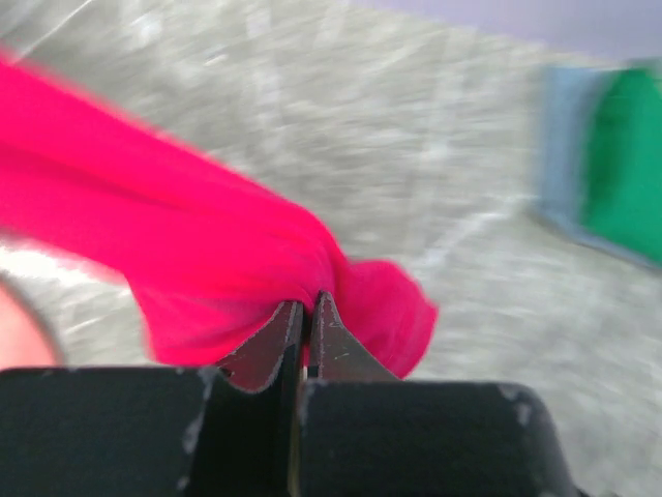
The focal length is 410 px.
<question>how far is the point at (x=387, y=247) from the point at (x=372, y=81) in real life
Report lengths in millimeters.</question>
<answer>176 millimeters</answer>
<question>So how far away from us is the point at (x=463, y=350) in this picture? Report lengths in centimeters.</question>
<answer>42.9 centimeters</answer>
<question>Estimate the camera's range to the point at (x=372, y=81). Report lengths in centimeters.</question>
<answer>42.5 centimeters</answer>
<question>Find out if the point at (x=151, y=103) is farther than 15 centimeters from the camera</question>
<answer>Yes</answer>
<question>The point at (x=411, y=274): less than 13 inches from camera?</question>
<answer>No</answer>
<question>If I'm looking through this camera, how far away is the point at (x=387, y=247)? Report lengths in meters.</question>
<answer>0.413 meters</answer>
